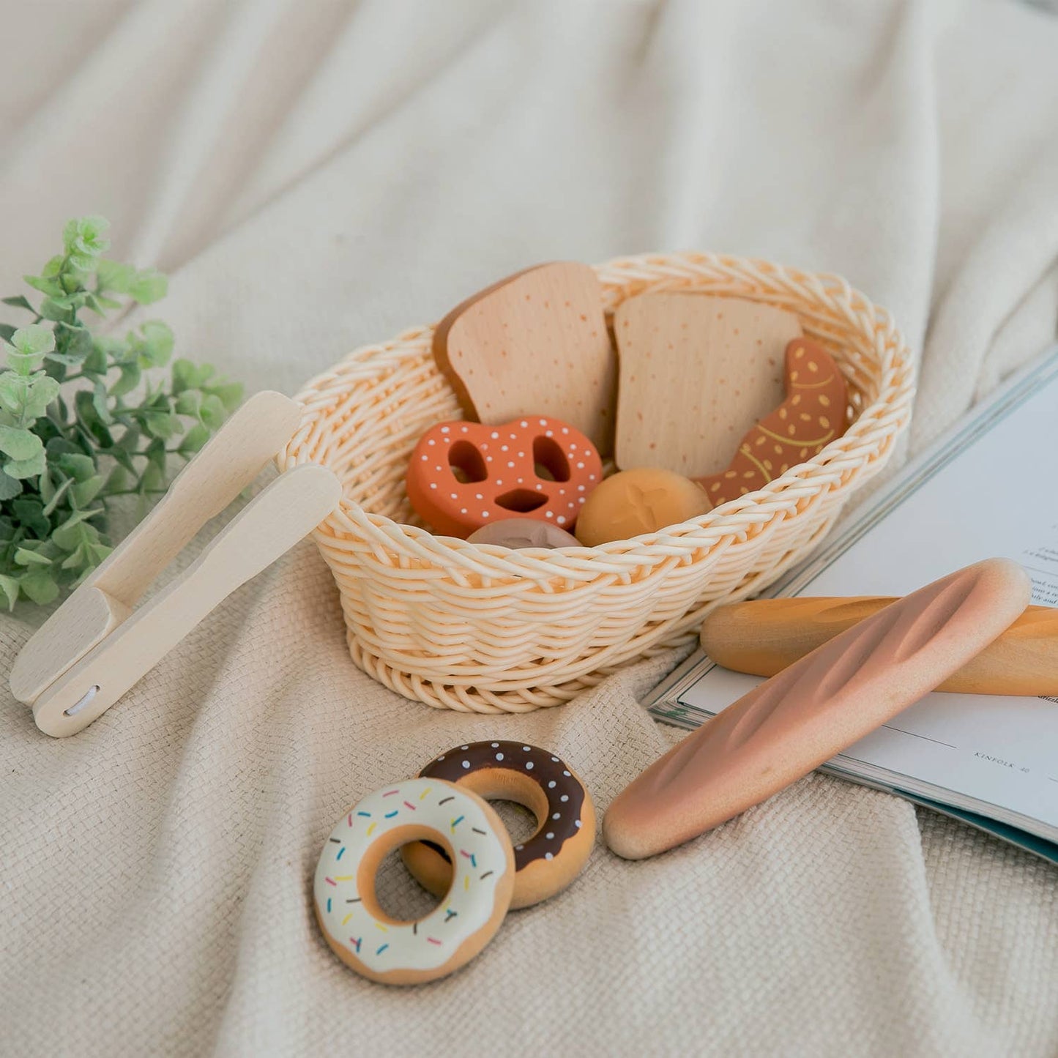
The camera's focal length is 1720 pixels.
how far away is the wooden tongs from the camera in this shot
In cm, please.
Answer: 50.5 centimetres
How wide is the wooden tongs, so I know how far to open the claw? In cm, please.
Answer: 3.3 centimetres
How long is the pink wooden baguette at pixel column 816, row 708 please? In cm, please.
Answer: 14.1 centimetres
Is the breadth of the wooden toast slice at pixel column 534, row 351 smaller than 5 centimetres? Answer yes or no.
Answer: no
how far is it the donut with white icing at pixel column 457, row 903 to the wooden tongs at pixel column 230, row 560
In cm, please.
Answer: 12.2 centimetres
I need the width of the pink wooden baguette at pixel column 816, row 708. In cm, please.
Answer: 2.8 centimetres
